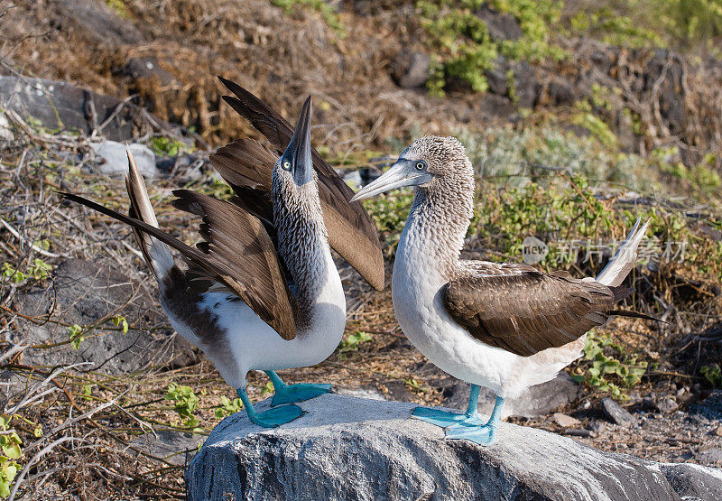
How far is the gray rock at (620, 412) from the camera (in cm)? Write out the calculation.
Endpoints: (601, 400), (633, 424)
Real span ≈ 26.8 cm
Apparent span = √((633 − 601)² + (424 − 400)²) = 40 px
Focal length ≈ 690 px
Depth = focal length × real span / apparent span = 690 × 26.8 / 40 = 462.3 cm
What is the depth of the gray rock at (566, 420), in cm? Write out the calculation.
Endpoints: (553, 414), (580, 424)
Real span ≈ 19.6 cm
Apparent span = √((580 − 553)² + (424 − 414)²) = 29 px
Depth = focal length × real span / apparent span = 690 × 19.6 / 29 = 466.3 cm
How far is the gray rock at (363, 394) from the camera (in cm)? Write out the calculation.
Endpoints: (336, 392), (385, 398)
Real span ≈ 33.0 cm
Apparent span = √((385 − 336)² + (398 − 392)²) = 49 px
Depth = focal length × real span / apparent span = 690 × 33.0 / 49 = 464.7 cm
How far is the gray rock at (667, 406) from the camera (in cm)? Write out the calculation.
Endpoints: (655, 405), (678, 405)
Real span ≈ 16.3 cm
Apparent span = 678 − 655 = 23 px
Depth = focal length × real span / apparent span = 690 × 16.3 / 23 = 489.0 cm
